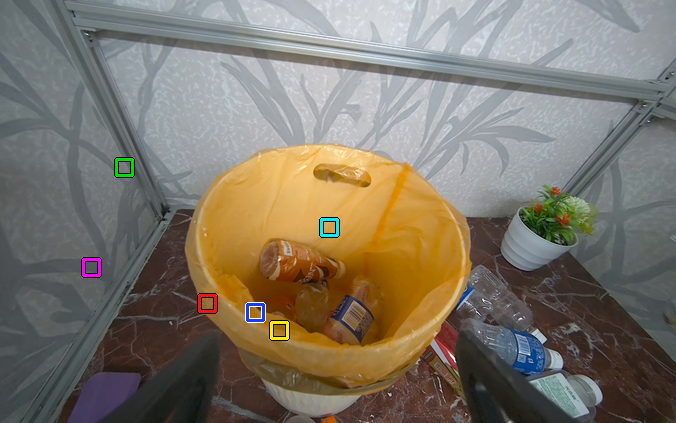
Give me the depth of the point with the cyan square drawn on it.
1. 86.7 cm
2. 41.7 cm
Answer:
2
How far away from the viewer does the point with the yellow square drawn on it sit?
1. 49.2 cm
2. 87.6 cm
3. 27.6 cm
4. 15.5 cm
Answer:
4
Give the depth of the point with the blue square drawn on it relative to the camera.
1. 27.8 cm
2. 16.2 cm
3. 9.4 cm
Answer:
2
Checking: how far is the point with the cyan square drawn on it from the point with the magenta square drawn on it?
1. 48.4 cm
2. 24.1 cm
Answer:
1
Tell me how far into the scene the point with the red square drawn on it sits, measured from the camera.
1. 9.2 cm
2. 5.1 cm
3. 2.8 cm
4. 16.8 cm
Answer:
4
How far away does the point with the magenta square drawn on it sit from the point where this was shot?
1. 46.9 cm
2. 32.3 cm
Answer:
1
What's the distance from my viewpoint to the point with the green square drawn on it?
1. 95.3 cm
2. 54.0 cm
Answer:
2
